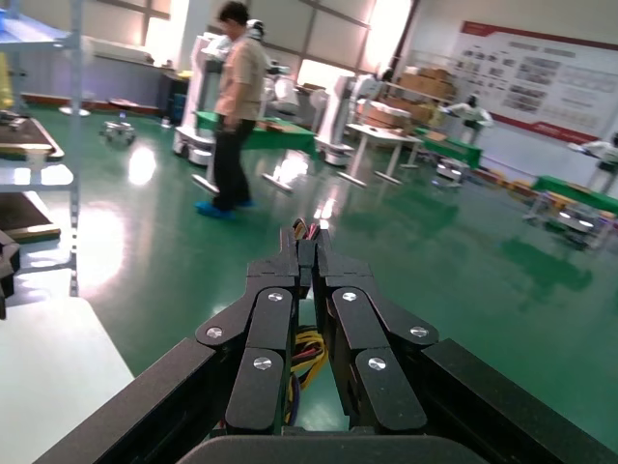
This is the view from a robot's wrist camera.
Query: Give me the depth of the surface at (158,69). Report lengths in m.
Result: 6.35 meters
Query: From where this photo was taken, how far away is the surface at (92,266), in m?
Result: 2.47 meters
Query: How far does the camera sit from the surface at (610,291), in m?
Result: 4.62 meters
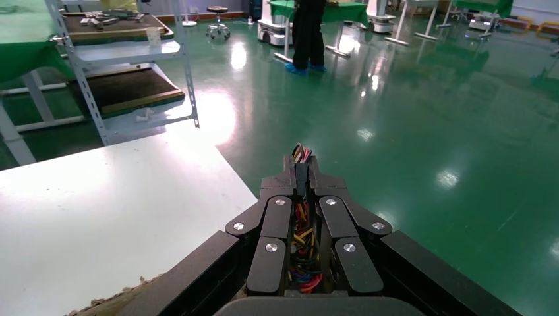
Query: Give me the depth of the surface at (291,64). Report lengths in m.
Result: 3.60 meters
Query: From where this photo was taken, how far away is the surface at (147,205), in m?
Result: 0.69 meters
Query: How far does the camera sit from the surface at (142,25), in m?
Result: 1.62 meters
